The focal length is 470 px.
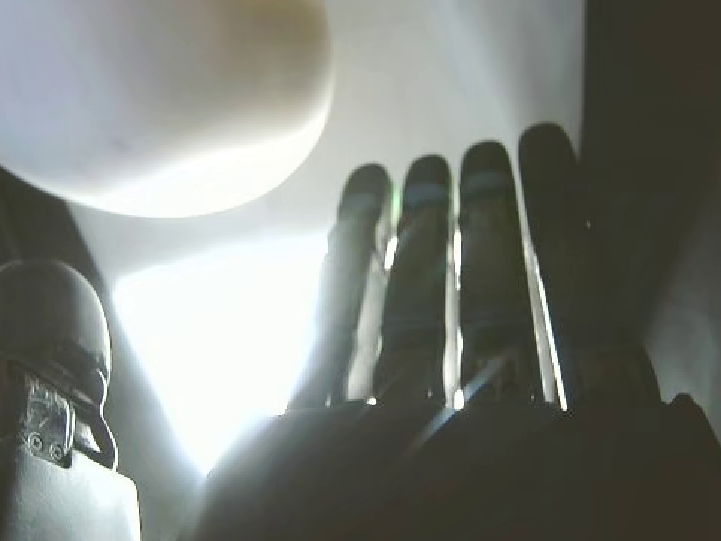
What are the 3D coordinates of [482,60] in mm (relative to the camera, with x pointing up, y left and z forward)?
(172, -100, 382)

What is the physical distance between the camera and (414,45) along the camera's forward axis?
1.259ft

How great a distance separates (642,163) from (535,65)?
0.400ft

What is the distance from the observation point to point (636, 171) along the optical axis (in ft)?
1.28

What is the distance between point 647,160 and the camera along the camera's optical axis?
38.4cm

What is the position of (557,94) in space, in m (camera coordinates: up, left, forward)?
(0.145, -0.163, 0.384)

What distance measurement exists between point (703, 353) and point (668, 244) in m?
0.11

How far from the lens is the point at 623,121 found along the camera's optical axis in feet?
1.24

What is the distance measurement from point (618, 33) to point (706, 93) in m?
0.08

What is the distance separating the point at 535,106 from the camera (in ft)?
1.29

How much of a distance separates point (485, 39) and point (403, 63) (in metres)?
0.07

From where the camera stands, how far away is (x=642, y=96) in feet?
1.20

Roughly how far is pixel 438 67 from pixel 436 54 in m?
0.01

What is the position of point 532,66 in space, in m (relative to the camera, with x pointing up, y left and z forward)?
(0.166, -0.139, 0.378)

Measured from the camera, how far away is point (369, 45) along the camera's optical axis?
389 millimetres

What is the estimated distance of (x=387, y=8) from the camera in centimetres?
37.1

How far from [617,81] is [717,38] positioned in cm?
7.0

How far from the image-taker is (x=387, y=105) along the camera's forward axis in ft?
1.36
